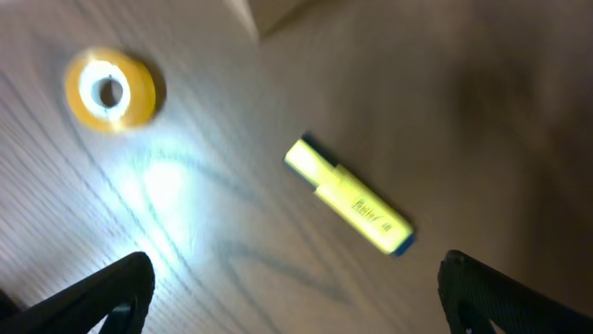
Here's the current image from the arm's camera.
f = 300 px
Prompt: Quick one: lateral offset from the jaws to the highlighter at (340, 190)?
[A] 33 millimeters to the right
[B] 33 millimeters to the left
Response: [A]

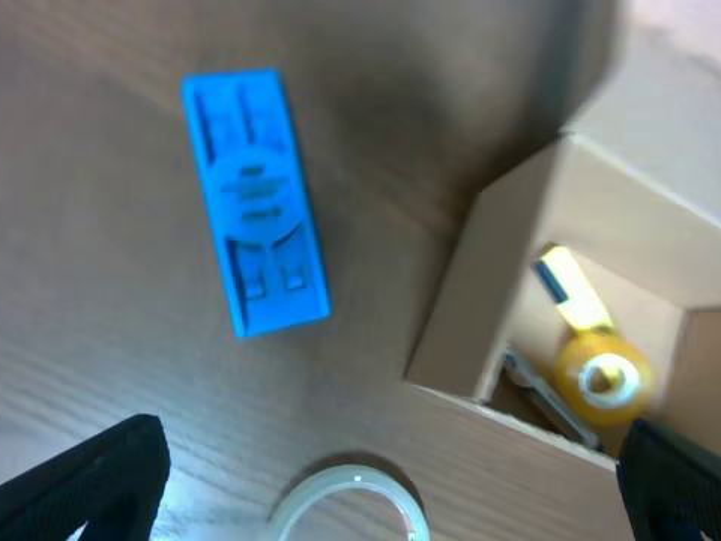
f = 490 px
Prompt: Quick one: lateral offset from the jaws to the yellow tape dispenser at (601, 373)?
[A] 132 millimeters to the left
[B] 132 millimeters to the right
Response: [B]

